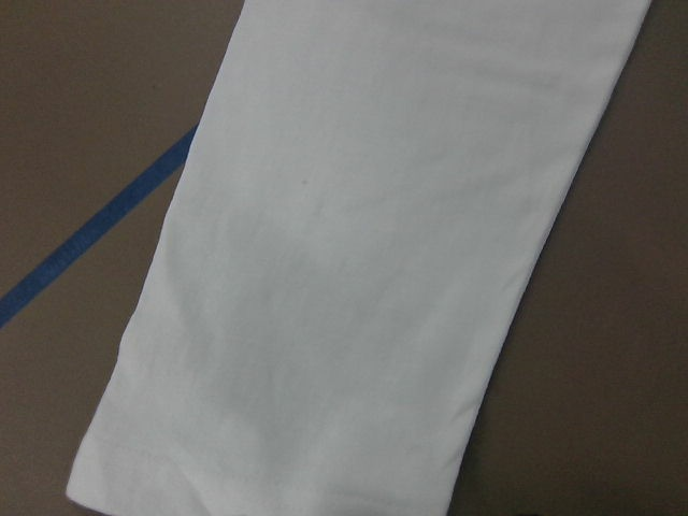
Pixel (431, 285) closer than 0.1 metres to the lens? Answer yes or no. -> No
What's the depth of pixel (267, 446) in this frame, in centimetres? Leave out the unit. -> 17.7
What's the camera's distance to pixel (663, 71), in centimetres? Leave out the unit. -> 20.9
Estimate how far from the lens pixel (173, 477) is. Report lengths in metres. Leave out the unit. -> 0.176
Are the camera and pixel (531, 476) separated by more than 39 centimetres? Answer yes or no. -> No
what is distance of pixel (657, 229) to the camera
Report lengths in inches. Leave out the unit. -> 7.5
